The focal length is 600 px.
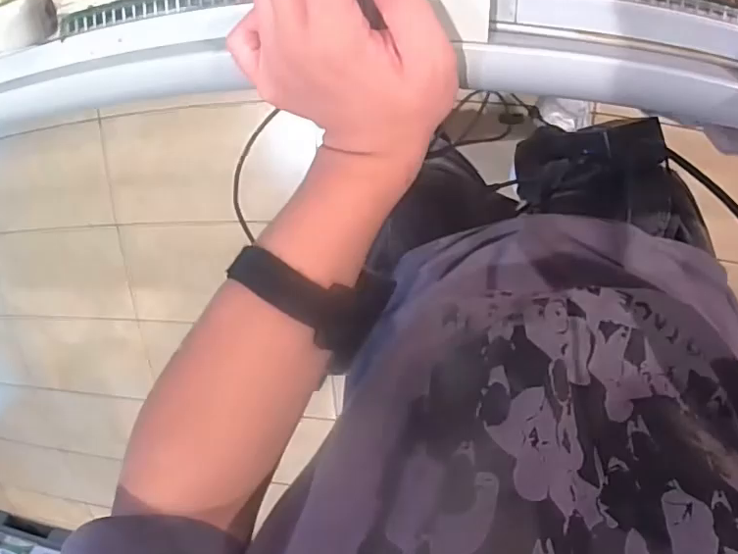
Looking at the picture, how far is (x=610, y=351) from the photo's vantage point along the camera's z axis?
0.34 metres

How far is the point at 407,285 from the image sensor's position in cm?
49.6

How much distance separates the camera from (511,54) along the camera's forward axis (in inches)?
11.77

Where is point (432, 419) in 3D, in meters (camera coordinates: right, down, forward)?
(0.030, 0.067, 0.277)

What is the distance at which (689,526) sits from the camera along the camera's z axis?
0.719ft

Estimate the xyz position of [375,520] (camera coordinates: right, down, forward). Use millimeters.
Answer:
(1, 98, 232)

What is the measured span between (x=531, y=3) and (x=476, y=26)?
34 millimetres

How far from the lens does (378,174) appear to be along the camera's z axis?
1.057 feet

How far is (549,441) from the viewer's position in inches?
10.23

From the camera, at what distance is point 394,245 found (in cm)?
55.1

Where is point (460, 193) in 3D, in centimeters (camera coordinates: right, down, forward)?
(9.0, -8.6, 60.4)

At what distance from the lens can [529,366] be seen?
0.30 m

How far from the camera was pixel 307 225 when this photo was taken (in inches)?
12.55
